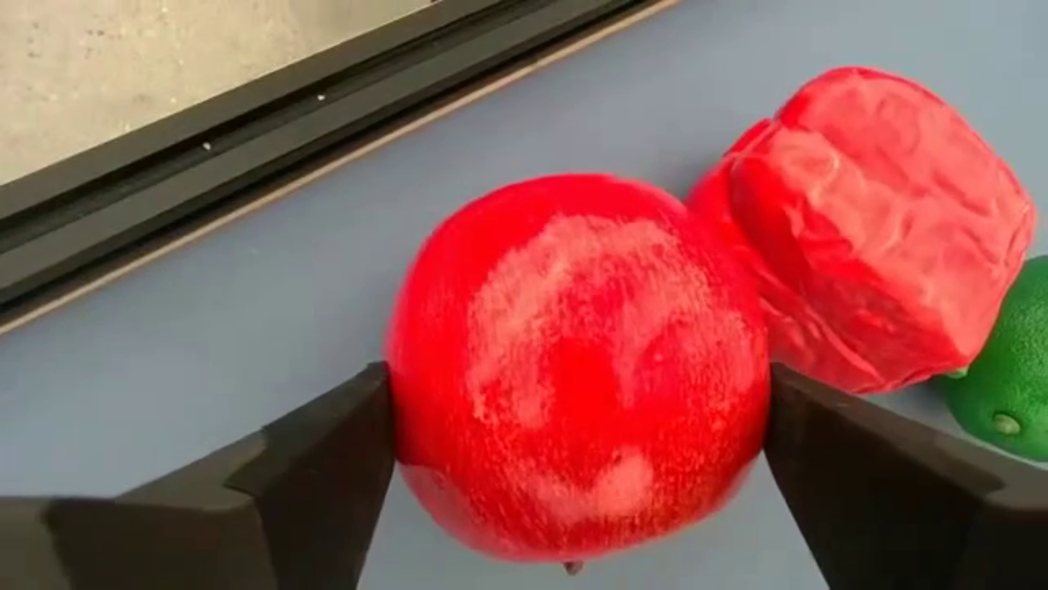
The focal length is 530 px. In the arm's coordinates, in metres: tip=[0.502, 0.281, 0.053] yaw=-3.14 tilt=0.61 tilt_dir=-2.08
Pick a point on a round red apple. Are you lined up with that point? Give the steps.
Round red apple: pixel (577, 364)
Spot straight below the gripper: (577, 392)
Offset right in the image ≈ -0.010 m
Offset up in the image ≈ 0.004 m
Image right, in the arm's axes = (cos(yaw), sin(yaw)) = (cos(-3.14), sin(-3.14)) = (-1.000, -0.002)
Image up, in the arm's axes = (-sin(yaw), cos(yaw)) = (0.002, -1.000)
Move = offset right × image right + offset up × image up = -0.010 × (-1.000, -0.002) + 0.004 × (0.002, -1.000) = (0.010, -0.004) m
Goal = tip + move = (0.502, 0.281) + (0.010, -0.004) = (0.512, 0.277) m
Distance to move = √(0.010² + (-0.004)²) = 0.011 m
Lined up (within 0.02 m)? 0.011 < 0.02, so yes
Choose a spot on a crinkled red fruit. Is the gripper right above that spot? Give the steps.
Crinkled red fruit: pixel (885, 222)
Spot straight below the gripper: (577, 392)
Offset right in the image ≈ 0.068 m
Offset up in the image ≈ 0.038 m
Image right, in the arm's axes = (cos(yaw), sin(yaw)) = (cos(-3.14), sin(-3.14)) = (-1.000, -0.002)
Image up, in the arm's axes = (-sin(yaw), cos(yaw)) = (0.002, -1.000)
Move = offset right × image right + offset up × image up = 0.068 × (-1.000, -0.002) + 0.038 × (0.002, -1.000) = (-0.068, -0.038) m
Goal = tip + move = (0.502, 0.281) + (-0.068, -0.038) = (0.434, 0.243) m
Distance to move = √((-0.068)² + (-0.038)²) = 0.078 m
Lined up (within 0.02 m)? 0.078 ≥ 0.02, so no
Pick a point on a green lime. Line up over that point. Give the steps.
Green lime: pixel (1007, 385)
Spot straight below the gripper: (577, 392)
Offset right in the image ≈ 0.146 m
Offset up in the image ≈ 0.001 m
Image right, in the arm's axes = (cos(yaw), sin(yaw)) = (cos(-3.14), sin(-3.14)) = (-1.000, -0.002)
Image up, in the arm's axes = (-sin(yaw), cos(yaw)) = (0.002, -1.000)
Move = offset right × image right + offset up × image up = 0.146 × (-1.000, -0.002) + 0.001 × (0.002, -1.000) = (-0.146, -0.001) m
Goal = tip + move = (0.502, 0.281) + (-0.146, -0.001) = (0.356, 0.280) m
Distance to move = √((-0.146)² + (-0.001)²) = 0.146 m
Already lined up (within 0.02 m)? 0.146 ≥ 0.02, so no
